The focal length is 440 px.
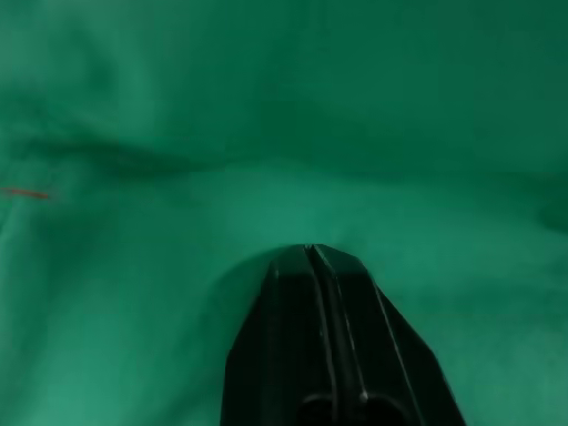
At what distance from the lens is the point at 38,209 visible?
9.1 centimetres

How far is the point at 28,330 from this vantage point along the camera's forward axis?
81 mm

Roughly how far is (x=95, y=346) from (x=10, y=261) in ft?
0.084

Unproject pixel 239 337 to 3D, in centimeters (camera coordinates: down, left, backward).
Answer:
(2.1, 0.8, -7.2)

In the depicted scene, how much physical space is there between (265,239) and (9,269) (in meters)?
0.053

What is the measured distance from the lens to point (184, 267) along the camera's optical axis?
93mm

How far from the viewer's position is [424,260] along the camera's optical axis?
10.0 cm

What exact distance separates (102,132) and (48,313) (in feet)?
0.129

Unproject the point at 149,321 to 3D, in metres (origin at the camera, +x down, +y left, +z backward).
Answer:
(0.022, 0.027, -0.086)

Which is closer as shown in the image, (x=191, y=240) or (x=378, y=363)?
(x=378, y=363)

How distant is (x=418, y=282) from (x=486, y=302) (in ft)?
0.048

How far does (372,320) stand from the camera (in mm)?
68

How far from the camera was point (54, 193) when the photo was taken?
0.306ft

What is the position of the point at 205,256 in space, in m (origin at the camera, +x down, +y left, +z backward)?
(0.009, 0.017, -0.094)

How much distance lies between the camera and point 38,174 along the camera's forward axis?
0.094 metres

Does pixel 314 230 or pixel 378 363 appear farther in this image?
pixel 314 230

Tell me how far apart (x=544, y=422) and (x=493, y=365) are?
12 millimetres

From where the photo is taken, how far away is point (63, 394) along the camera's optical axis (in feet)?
0.255

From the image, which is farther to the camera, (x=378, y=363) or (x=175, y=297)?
(x=175, y=297)

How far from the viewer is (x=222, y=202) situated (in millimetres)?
99
